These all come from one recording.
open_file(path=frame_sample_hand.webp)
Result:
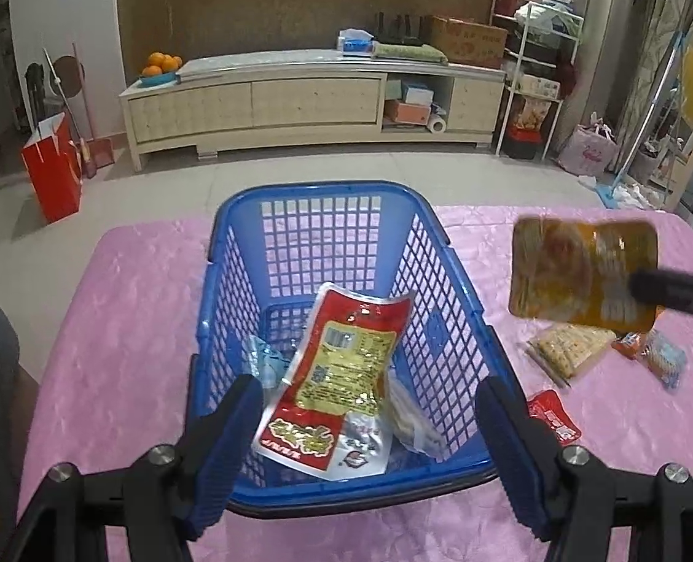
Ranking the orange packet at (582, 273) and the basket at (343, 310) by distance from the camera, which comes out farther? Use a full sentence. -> Depth comparison of the orange packet at (582, 273) and the basket at (343, 310): the farther is the basket.
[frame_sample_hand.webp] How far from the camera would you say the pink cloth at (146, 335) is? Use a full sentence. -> The pink cloth at (146, 335) is at a depth of 34.0 centimeters.
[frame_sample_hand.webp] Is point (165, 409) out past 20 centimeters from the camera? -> yes
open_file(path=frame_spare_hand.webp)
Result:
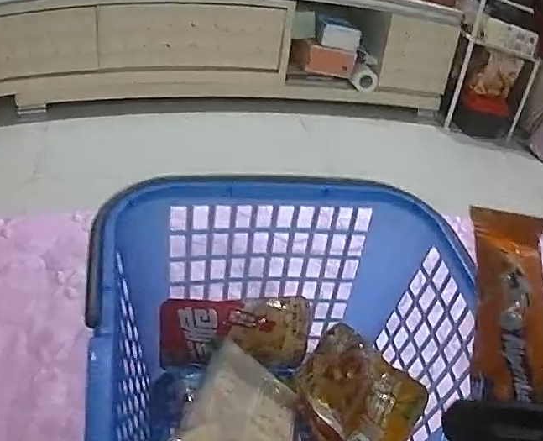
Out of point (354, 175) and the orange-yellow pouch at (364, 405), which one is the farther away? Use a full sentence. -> Between point (354, 175) and the orange-yellow pouch at (364, 405), the greater distance from the camera belongs to point (354, 175).
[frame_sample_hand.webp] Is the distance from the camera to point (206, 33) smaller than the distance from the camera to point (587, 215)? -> no
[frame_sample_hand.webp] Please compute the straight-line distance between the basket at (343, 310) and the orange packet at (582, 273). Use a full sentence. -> distance from the basket at (343, 310) to the orange packet at (582, 273) is roughly 16.3 centimeters
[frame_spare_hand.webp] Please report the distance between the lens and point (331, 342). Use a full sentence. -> The estimated depth of point (331, 342) from the camera is 29.0 centimeters.
